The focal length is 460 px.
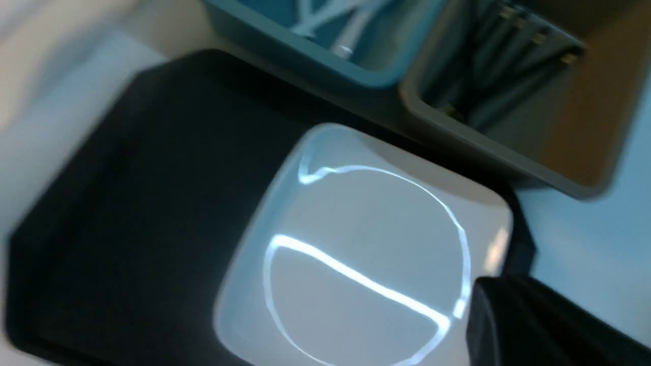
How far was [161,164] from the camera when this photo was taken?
42.3 centimetres

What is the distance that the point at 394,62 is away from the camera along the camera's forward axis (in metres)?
0.41

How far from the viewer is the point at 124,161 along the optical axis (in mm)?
413

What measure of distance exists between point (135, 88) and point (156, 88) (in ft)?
0.06

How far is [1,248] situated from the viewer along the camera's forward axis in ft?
1.23

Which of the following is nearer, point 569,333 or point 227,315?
point 569,333

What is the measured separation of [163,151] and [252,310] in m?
0.17

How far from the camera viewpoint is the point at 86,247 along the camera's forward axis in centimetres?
38.8

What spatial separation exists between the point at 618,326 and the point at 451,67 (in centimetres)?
32.5

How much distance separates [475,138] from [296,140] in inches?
6.69

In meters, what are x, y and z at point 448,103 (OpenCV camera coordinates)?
(0.124, -0.096, 0.505)

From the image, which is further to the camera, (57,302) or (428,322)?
(428,322)

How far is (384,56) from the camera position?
0.49 m

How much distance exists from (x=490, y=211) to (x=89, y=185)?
1.254 feet

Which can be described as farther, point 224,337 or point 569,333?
point 224,337

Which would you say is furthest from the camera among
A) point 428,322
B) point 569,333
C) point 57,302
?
point 428,322

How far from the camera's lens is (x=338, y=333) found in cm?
41.3

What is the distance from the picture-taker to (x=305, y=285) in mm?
418

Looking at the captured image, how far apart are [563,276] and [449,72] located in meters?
0.25

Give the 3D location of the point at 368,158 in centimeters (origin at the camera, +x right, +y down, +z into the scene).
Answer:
(3.4, -3.3, 46.3)

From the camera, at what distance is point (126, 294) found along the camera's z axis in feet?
1.26

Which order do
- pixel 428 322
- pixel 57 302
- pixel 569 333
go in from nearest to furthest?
pixel 569 333 → pixel 57 302 → pixel 428 322

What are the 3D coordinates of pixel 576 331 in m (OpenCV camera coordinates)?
(0.044, 0.026, 0.085)
